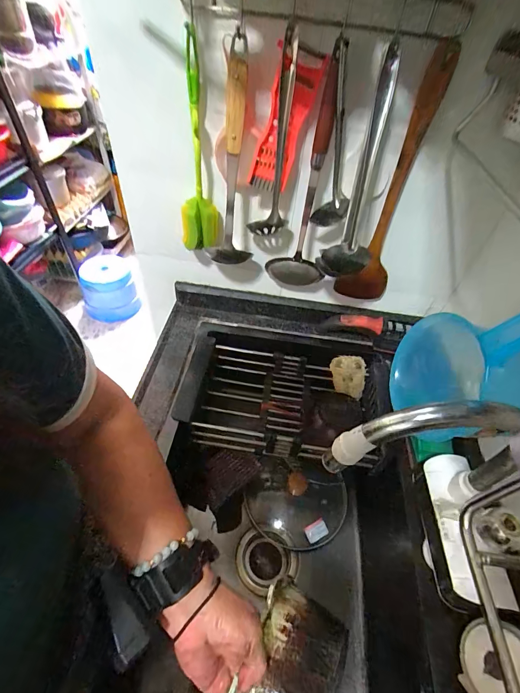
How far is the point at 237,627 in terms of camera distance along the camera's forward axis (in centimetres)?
29.7

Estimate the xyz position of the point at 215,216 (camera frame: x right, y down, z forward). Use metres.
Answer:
(-0.074, -0.213, 0.550)

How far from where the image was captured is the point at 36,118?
4.642 feet

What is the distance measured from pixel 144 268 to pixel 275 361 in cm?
35.9

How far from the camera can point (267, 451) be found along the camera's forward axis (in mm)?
608

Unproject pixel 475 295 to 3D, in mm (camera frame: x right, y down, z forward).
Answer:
(384, -92, 597)

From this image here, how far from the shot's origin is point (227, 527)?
637mm

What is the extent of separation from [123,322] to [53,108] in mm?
1044

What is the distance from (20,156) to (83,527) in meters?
1.612

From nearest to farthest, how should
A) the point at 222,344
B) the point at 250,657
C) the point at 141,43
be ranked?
the point at 250,657 < the point at 141,43 < the point at 222,344

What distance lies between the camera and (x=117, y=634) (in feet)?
0.886

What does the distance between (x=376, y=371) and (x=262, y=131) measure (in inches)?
18.29

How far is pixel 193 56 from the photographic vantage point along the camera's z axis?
0.419 m

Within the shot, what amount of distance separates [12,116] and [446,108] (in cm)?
158.6

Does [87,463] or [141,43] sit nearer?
[87,463]

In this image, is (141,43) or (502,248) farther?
(502,248)

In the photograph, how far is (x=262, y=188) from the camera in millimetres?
517

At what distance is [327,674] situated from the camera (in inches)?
11.97

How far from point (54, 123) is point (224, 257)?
5.375 ft

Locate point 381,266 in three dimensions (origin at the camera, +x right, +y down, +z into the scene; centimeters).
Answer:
(22.5, -14.9, 61.8)

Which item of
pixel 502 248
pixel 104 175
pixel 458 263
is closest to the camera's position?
pixel 502 248

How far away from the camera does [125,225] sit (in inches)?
87.91

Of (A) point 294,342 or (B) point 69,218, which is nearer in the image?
(A) point 294,342
